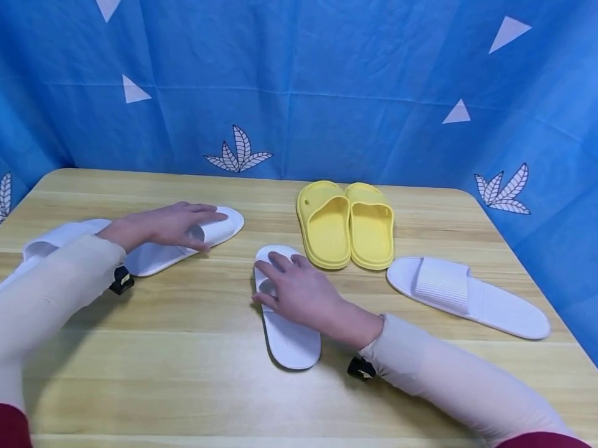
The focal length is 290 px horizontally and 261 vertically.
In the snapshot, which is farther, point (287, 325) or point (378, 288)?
point (378, 288)

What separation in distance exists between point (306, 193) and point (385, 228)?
18.2 centimetres

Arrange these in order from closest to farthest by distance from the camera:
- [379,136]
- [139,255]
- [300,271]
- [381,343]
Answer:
[381,343] → [300,271] → [139,255] → [379,136]

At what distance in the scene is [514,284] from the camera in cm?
56.6

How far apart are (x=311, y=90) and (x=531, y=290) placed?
0.562 metres

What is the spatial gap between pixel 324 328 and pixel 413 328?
0.103m

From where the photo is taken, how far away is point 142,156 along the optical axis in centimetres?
63.3

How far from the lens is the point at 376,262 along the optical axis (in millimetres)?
552

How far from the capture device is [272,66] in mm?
515

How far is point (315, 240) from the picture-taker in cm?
55.6

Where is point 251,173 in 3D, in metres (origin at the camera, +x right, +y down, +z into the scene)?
(-0.114, -0.133, 0.689)

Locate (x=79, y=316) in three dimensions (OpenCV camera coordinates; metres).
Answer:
(-0.336, 0.156, 0.420)

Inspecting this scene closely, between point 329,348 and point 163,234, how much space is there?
1.018 feet

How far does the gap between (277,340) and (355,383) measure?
122 mm

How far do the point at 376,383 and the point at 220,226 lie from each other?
0.360m

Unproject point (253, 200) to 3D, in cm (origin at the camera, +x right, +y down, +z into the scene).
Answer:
(-10.0, -5.6, 63.2)

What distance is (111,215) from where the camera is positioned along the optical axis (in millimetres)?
556

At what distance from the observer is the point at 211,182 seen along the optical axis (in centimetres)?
67.2

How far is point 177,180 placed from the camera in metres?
0.663

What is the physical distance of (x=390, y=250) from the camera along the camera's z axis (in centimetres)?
57.1

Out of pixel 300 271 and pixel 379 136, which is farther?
pixel 379 136

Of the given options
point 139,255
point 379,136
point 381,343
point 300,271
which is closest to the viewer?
point 381,343
